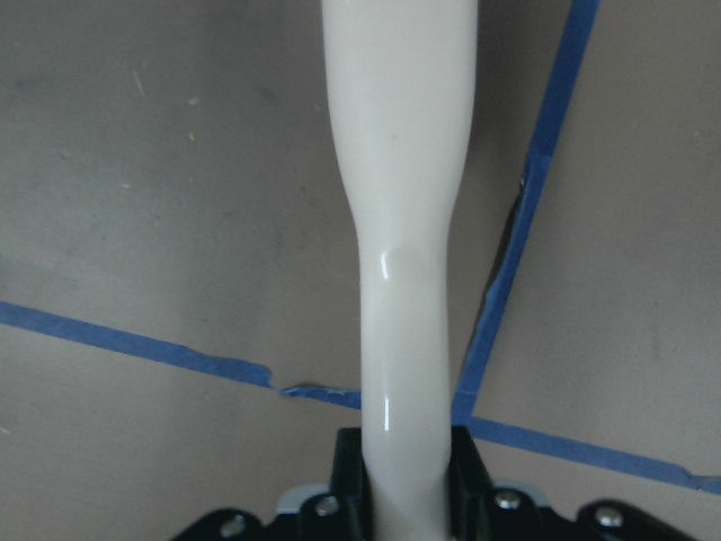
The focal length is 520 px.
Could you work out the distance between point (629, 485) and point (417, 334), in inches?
Approximately 6.4 inches
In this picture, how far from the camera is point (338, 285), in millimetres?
Approximately 216 millimetres
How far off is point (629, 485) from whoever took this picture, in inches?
Approximately 9.2 inches
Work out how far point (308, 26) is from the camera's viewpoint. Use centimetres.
Approximately 19.3 centimetres
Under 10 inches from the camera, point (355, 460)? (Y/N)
Y
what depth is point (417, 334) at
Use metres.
Approximately 0.139 metres
